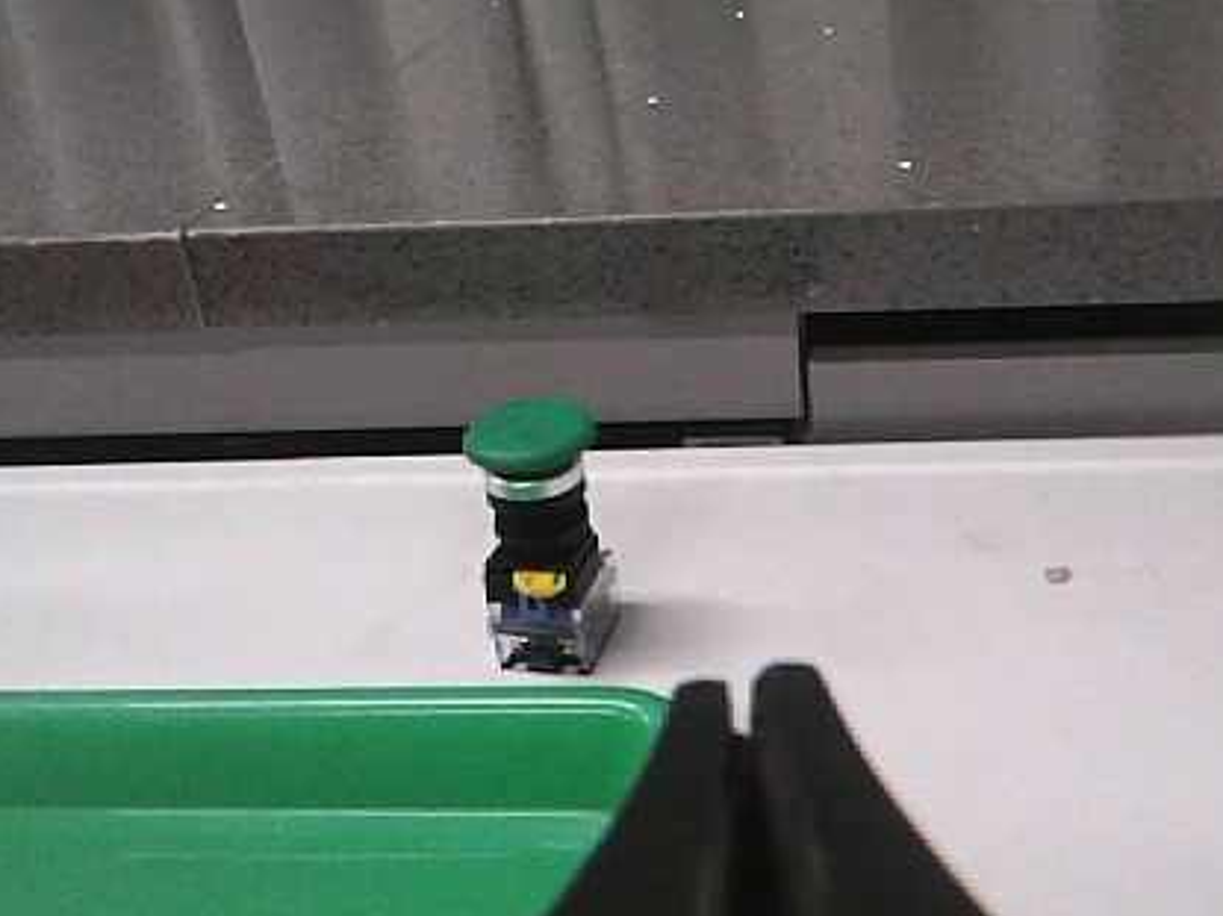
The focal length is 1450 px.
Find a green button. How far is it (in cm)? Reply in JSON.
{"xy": [528, 437], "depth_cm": 41.7}
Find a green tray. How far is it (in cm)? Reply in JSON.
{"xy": [125, 908], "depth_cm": 36.4}
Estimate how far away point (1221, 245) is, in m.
0.501
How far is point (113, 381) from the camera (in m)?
0.573
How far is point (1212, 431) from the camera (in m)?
0.551
